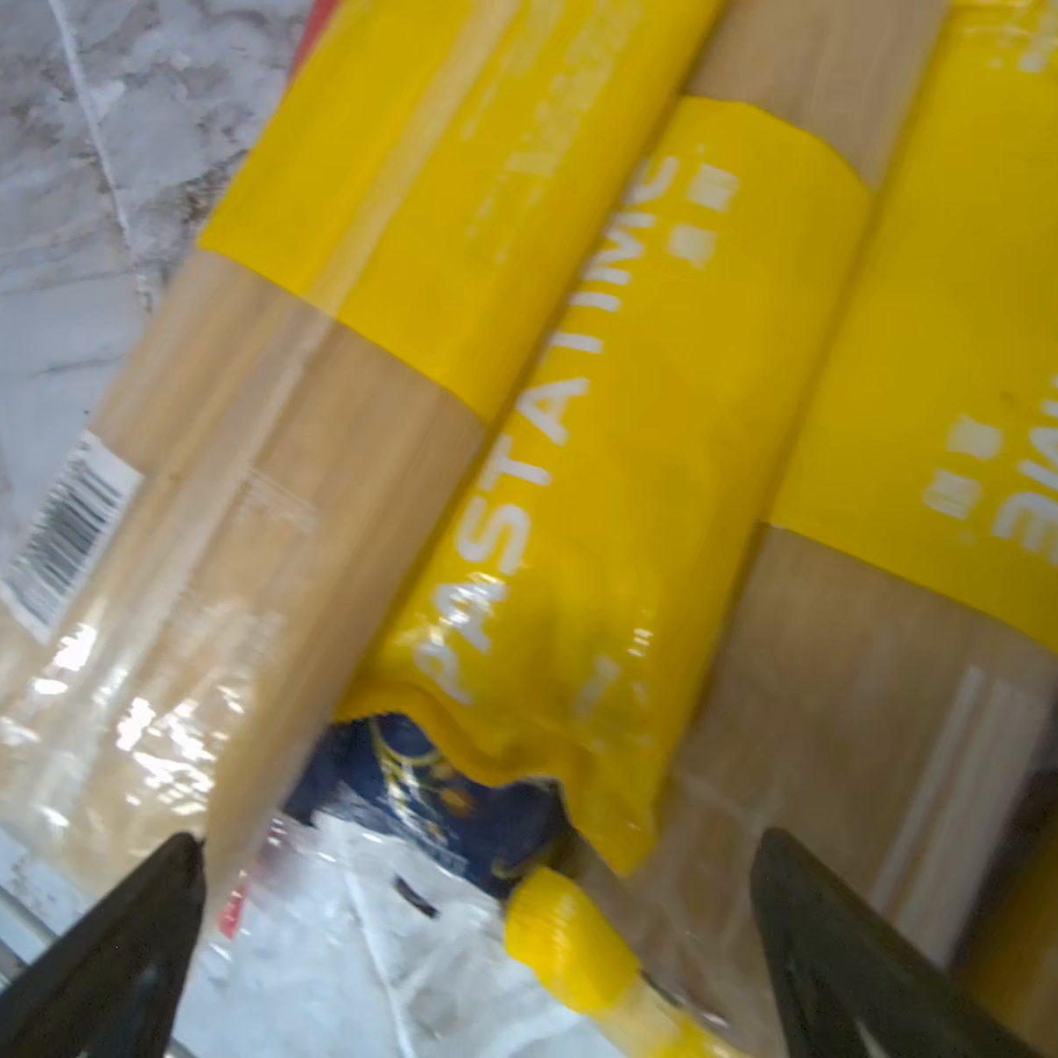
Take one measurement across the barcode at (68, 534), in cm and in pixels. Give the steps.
Physical span ≈ 3.8 cm
Edge pixels: (19, 621), (114, 455)
Span in the image = sqrt((114 - 19)^2 + (621 - 455)^2) = 191 px
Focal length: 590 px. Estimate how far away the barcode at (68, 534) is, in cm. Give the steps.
Depth = focal length * physical span / span in the image = 590 * 3.8 / 191 = 11.7 cm
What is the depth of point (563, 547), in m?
0.128
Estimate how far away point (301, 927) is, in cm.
18.4
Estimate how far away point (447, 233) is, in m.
0.122
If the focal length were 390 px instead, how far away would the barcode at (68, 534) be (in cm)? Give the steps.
Depth = focal length * physical span / span in the image = 390 * 3.8 / 191 = 7.8 cm
